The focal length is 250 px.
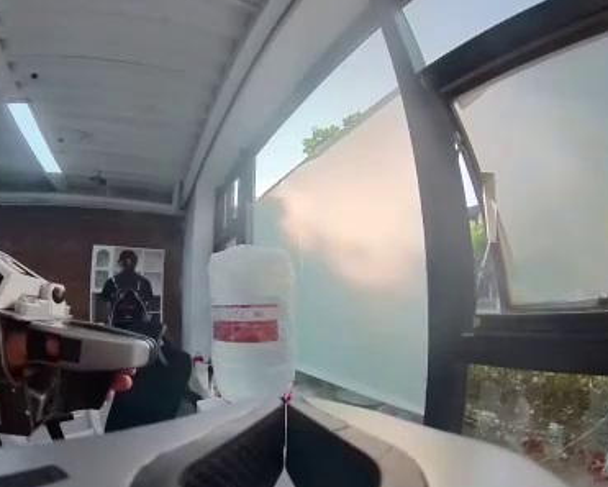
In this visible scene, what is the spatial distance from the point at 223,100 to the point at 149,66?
647 mm

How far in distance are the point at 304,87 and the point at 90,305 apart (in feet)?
11.846

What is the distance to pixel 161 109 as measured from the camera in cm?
200.1

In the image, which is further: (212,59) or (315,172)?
(212,59)

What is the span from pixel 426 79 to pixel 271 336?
0.972 metres

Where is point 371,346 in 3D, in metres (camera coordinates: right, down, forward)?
(0.279, 0.414, 0.936)

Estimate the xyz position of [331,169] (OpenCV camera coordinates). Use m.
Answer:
(0.149, -0.394, 1.319)

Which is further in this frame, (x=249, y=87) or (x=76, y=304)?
(x=76, y=304)

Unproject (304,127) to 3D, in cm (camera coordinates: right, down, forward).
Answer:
(0.5, -78.7, 163.5)

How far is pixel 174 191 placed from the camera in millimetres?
3458

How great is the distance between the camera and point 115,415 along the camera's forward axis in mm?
762

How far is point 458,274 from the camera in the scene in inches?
24.26

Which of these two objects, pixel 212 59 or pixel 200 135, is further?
pixel 200 135

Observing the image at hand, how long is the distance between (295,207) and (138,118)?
188.1 cm

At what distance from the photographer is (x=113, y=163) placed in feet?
8.552

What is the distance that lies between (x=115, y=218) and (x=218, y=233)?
5.431 feet

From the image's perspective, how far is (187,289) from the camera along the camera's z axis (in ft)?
9.754

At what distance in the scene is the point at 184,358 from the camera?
0.823 m

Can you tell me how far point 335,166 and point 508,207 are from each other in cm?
83.2

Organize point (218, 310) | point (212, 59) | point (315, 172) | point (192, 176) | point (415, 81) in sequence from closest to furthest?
1. point (218, 310)
2. point (415, 81)
3. point (315, 172)
4. point (212, 59)
5. point (192, 176)

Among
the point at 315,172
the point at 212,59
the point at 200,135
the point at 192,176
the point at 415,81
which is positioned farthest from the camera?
the point at 192,176

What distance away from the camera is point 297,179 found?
1.608 metres

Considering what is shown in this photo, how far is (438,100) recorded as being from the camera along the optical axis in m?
0.745
